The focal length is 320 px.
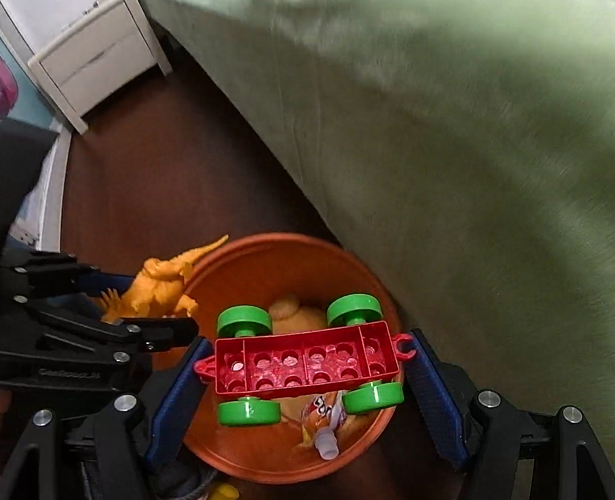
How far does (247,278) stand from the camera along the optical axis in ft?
1.19

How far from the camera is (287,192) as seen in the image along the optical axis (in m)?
0.69

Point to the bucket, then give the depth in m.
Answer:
[265, 462], 0.239 m

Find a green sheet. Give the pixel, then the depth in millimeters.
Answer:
(485, 134), 89 millimeters

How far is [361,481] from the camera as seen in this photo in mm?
385

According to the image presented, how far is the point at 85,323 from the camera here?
0.11m

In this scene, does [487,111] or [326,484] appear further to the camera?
[326,484]

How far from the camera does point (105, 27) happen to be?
858 mm

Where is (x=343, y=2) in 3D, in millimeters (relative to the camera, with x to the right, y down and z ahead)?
(17, -121, 118)

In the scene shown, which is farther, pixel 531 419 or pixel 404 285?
pixel 404 285

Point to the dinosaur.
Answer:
(162, 293)

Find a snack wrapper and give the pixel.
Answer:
[326, 416]

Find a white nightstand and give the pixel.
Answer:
[101,52]

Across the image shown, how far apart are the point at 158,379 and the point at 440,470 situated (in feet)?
1.58

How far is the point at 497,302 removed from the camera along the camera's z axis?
4.57 inches

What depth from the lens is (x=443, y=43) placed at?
87 mm

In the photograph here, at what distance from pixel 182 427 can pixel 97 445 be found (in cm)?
3.2

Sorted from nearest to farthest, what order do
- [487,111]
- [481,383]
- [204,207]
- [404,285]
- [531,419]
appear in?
[531,419], [487,111], [481,383], [404,285], [204,207]

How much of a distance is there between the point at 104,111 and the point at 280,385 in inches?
64.44

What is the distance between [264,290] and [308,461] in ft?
0.72

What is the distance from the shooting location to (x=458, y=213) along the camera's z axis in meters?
0.12

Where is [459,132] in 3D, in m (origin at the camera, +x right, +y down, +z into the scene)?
(0.055, -0.043, 0.099)
